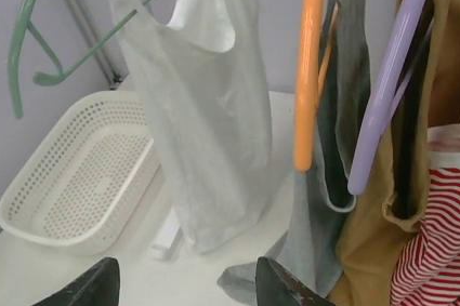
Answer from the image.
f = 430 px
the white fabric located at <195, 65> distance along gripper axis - 13 in.
